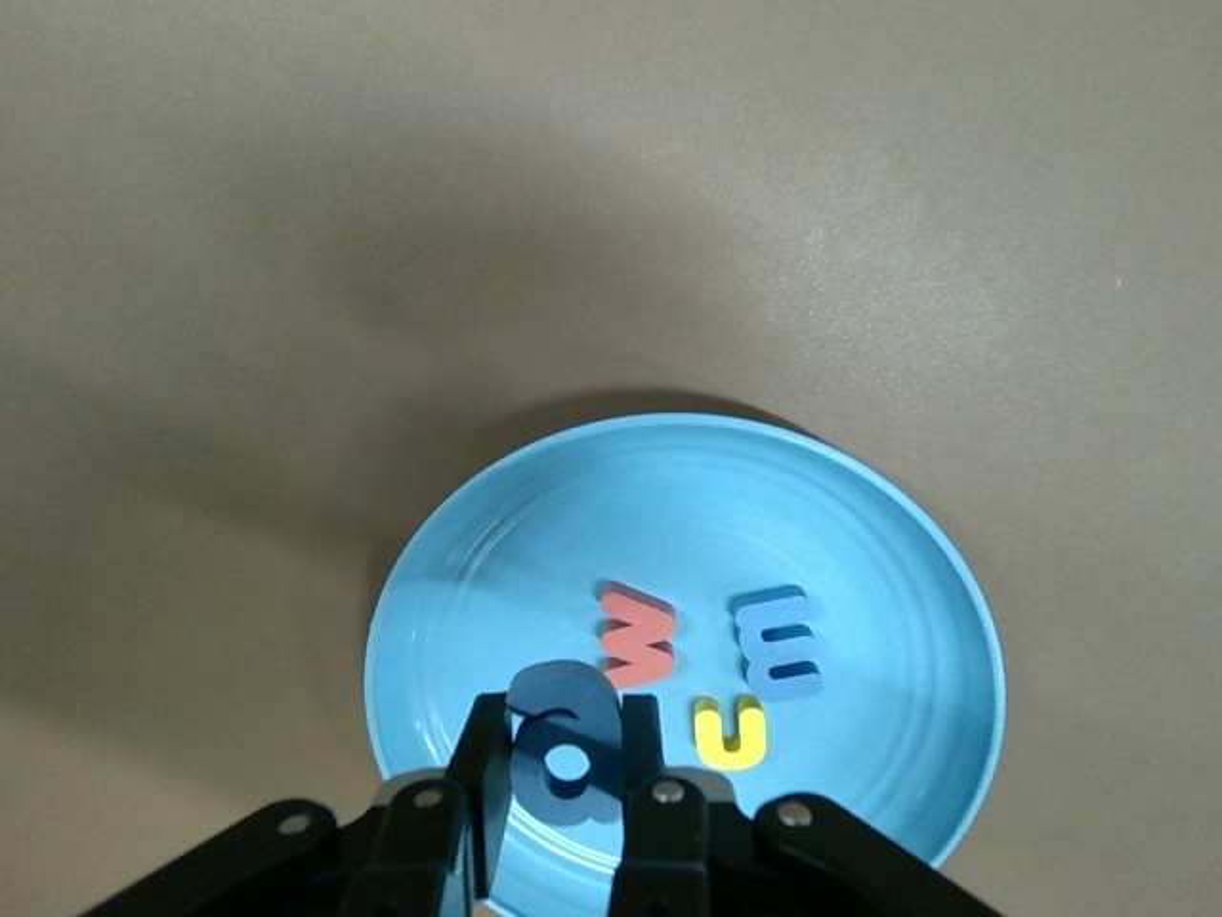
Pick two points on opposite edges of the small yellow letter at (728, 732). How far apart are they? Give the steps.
Real span: about 2.2 cm
Endpoints: (695, 732), (764, 732)
Apparent span = 764 - 695 = 69 px
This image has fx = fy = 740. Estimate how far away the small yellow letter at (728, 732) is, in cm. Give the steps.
Distance from the camera = focal length * real span / apparent span = 740 * 2.2 / 69 = 23.6 cm
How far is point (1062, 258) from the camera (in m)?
0.206
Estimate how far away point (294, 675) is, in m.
0.261
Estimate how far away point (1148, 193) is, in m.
0.200
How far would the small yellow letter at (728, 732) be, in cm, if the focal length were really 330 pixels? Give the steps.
Distance from the camera = focal length * real span / apparent span = 330 * 2.2 / 69 = 10.5 cm
